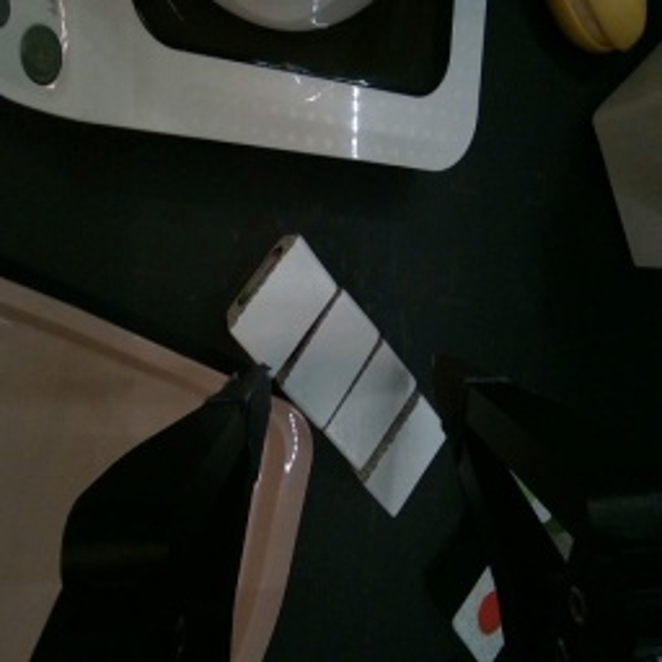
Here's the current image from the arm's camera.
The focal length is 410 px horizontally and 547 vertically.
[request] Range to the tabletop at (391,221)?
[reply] 19.4 cm
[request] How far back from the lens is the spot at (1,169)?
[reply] 14.5 cm
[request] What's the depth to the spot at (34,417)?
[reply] 15.4 cm
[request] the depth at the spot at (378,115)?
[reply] 15.3 cm
